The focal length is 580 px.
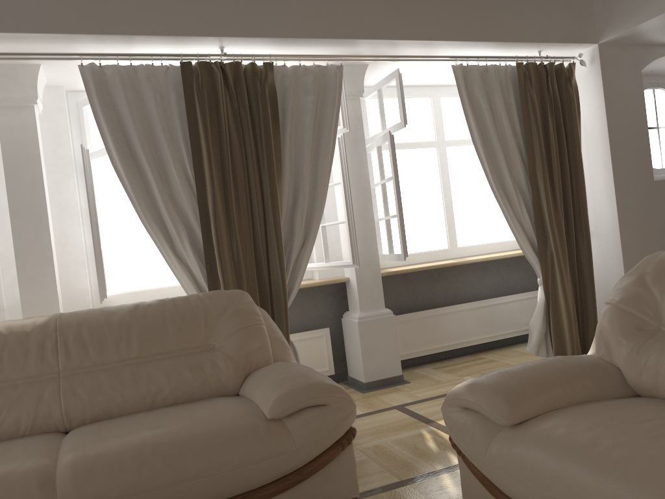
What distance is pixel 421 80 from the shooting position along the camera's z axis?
472cm

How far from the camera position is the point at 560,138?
169 inches

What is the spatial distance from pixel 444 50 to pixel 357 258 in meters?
1.57

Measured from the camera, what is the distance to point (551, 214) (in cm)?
411

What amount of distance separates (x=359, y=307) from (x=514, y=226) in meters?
1.27

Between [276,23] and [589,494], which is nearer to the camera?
[589,494]

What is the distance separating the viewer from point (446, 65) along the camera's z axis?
438 centimetres

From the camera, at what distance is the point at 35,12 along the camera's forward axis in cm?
293

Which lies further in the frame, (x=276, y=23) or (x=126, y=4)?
(x=276, y=23)

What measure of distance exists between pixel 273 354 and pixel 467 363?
2.25 meters

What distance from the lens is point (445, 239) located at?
497 centimetres

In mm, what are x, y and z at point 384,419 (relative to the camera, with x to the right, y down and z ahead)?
(307, 997, 3380)

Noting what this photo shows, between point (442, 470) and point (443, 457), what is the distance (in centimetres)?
14

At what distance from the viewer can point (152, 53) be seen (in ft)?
10.6

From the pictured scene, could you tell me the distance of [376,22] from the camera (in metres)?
3.63

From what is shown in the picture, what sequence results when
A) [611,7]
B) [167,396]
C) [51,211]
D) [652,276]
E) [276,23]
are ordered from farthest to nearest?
[611,7]
[51,211]
[276,23]
[167,396]
[652,276]

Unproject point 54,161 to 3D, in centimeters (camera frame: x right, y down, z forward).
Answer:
(-181, -57, 376)

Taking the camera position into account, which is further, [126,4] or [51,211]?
[51,211]

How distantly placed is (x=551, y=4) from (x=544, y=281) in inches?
78.3

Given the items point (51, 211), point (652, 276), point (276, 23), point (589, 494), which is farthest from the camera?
point (51, 211)

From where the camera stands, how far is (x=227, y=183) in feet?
11.0

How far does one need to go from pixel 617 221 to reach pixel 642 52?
1345mm

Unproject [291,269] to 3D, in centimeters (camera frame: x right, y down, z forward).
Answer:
(-26, 12, 357)
